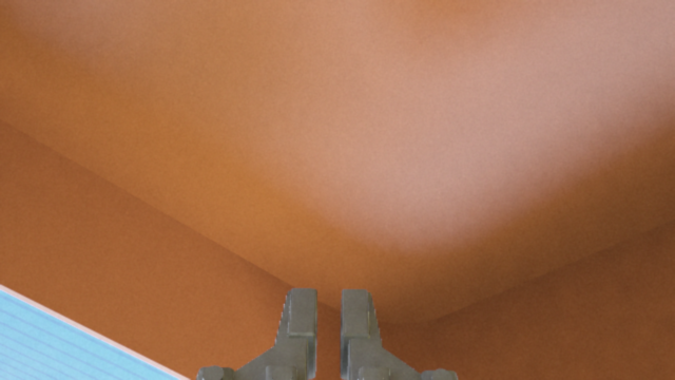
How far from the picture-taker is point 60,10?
0.192m

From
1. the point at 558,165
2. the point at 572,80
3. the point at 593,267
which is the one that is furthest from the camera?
the point at 593,267

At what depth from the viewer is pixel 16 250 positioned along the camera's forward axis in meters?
0.234

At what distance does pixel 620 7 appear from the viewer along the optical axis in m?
0.136

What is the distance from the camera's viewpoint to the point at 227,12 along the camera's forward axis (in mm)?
172

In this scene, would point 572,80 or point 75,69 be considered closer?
point 572,80

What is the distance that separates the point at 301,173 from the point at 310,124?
0.028 m

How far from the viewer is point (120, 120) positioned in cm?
22.9

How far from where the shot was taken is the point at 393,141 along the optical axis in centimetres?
19.2

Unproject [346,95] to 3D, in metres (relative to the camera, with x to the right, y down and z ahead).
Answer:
(0.003, -0.030, 0.183)

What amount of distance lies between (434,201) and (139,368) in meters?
0.378

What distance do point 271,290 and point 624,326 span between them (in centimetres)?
16.1

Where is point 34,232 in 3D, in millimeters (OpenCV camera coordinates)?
(-126, 18, 241)

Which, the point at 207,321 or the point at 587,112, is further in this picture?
the point at 207,321

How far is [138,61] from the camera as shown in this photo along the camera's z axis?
0.200m

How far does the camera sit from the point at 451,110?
0.175m

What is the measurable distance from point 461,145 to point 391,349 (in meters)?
0.131
